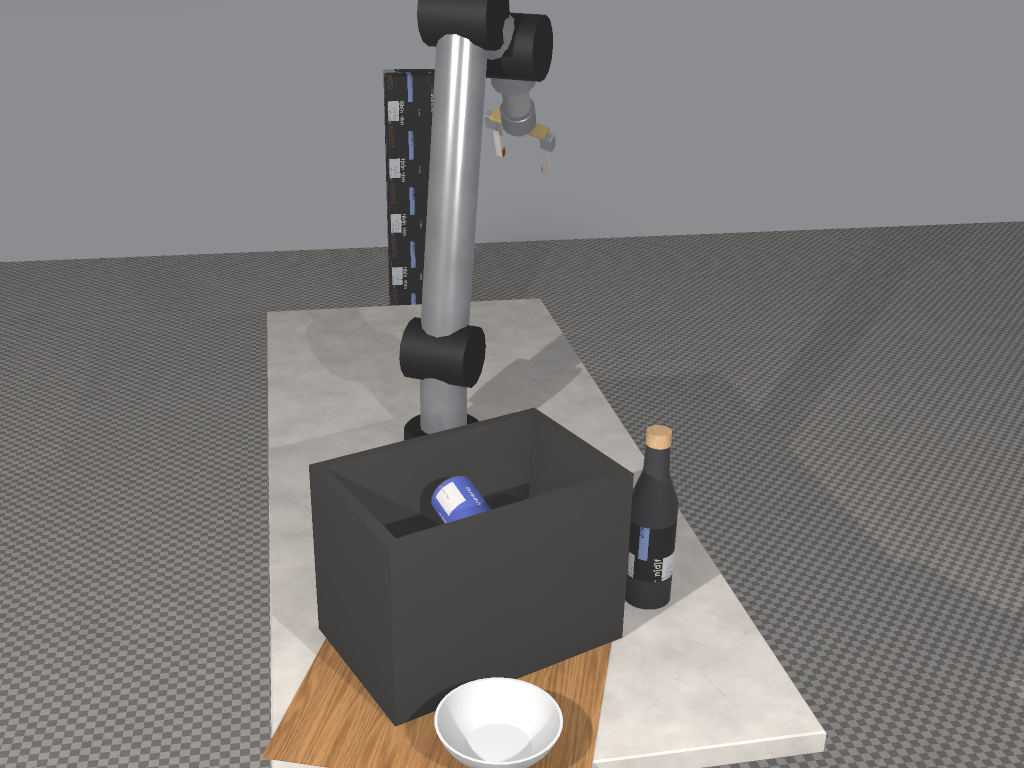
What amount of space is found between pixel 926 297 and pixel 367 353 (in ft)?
12.547

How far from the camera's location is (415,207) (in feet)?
12.083

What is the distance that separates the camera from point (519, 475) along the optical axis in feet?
4.647

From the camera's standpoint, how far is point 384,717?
1.207 m

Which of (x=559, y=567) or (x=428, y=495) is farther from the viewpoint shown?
(x=428, y=495)

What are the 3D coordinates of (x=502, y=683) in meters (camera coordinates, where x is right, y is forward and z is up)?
(-0.010, 1.206, -0.319)

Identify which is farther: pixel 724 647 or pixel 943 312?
pixel 943 312

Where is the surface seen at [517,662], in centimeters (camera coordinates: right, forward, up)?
(0.6, 126.0, -31.0)

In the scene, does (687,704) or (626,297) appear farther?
(626,297)

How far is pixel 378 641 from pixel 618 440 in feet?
2.395

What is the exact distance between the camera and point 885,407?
412.5cm

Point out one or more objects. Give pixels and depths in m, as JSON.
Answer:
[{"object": "bottle", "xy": [652, 526], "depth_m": 1.349}]

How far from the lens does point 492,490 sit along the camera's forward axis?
4.596ft

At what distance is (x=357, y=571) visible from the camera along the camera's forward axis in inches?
47.07

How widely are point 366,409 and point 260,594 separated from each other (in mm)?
1252

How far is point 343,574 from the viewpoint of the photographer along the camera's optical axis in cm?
123.5

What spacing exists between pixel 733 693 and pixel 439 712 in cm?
33.4

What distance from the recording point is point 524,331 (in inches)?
88.78
